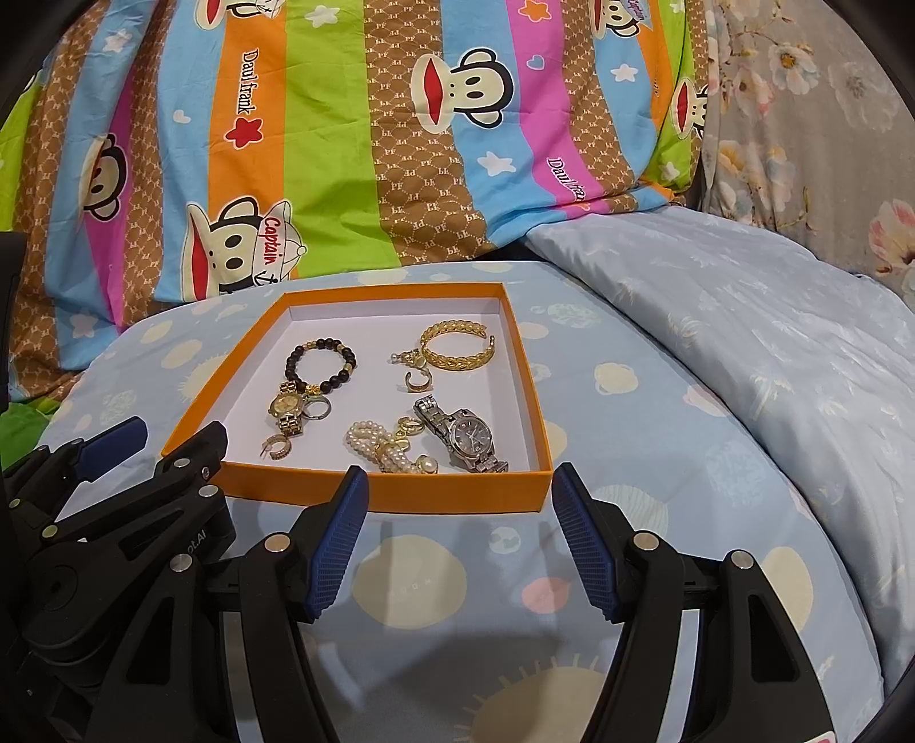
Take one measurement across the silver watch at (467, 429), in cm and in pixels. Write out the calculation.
Real size ~ 2.4 cm
Edge pixels: (448, 449), (479, 418)
Apparent size = sqrt((479 - 448)**2 + (449 - 418)**2) = 44 px
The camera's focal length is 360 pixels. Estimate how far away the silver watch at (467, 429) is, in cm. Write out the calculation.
Distance = focal length * real size / apparent size = 360 * 2.4 / 44 = 19.6 cm
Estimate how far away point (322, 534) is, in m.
0.08
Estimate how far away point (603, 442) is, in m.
0.19
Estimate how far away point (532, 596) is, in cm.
12.6
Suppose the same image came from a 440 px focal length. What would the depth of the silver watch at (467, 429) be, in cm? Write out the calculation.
Distance = focal length * real size / apparent size = 440 * 2.4 / 44 = 24.0 cm
